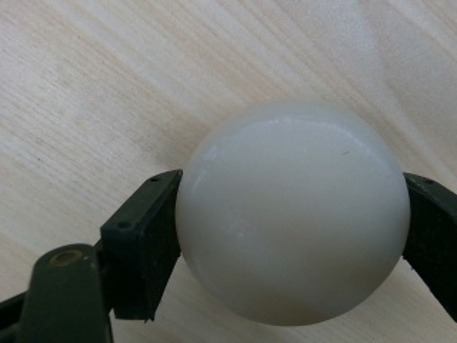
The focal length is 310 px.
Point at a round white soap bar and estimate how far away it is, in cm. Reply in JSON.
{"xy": [292, 205], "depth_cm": 7.7}
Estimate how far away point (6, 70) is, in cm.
10.9
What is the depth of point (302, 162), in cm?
7.5
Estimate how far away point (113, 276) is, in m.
0.068
